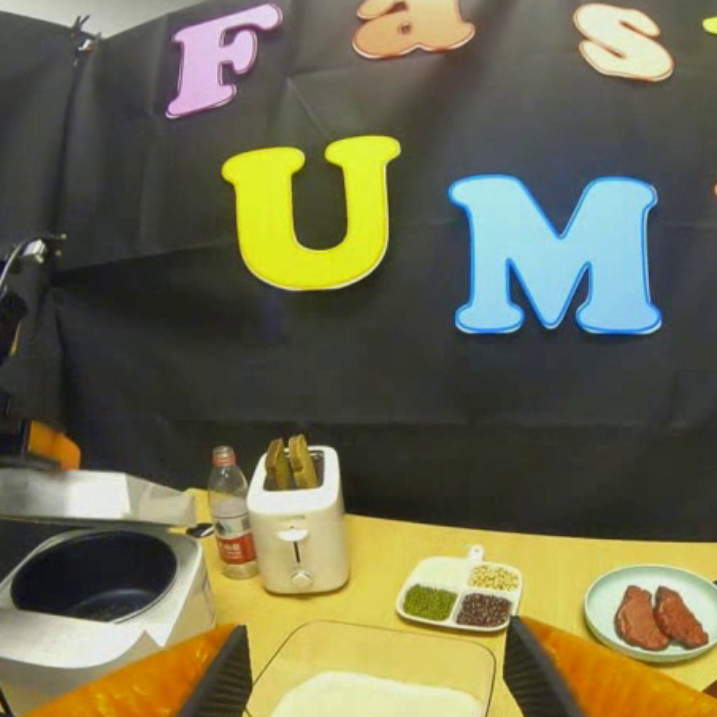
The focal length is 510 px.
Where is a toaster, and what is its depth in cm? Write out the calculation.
Position in the image: (294, 516)
Edges: (251, 525), (342, 517)
Apparent size = sqrt((342 - 251)^2 + (525 - 517)^2) = 91 px
Real size ≈ 11.6 cm
Distance from the camera = focal length * real size / apparent size = 510 * 11.6 / 91 = 65.0 cm
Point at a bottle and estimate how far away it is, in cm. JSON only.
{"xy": [230, 484], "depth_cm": 65.9}
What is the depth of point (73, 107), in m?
0.819
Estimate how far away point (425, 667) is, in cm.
47.9
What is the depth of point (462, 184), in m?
0.757
